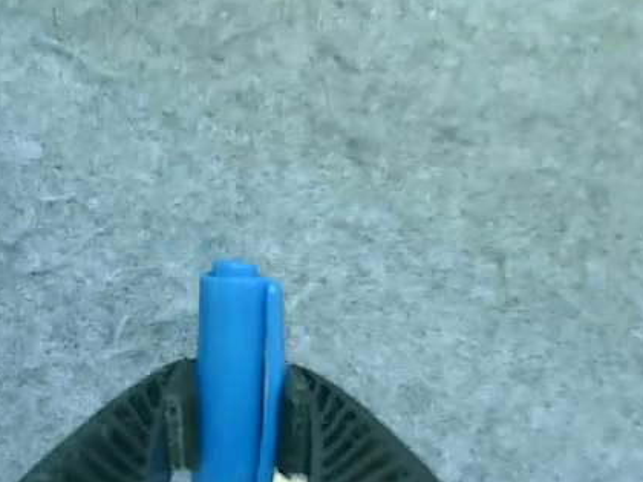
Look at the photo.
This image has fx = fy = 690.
camera range to the blue marker at <236, 360>: 117 mm.
camera range to the surface at <524, 75>: 217 mm.
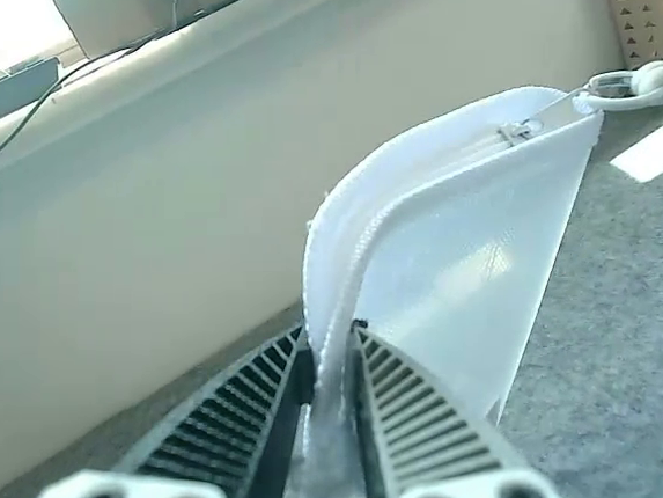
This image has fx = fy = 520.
camera range to the surface at <142, 196>: 458 mm.
camera range to the surface at <17, 241>: 440 mm.
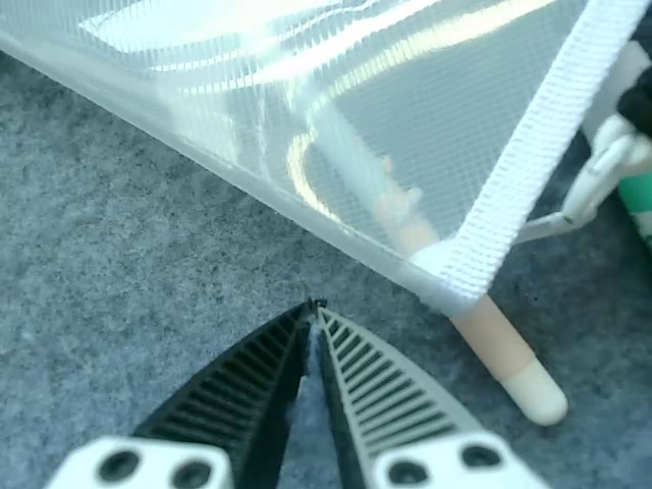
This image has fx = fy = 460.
camera range to the surface at <600, 324>: 123 mm.
camera range to the surface at <600, 333>: 123 mm.
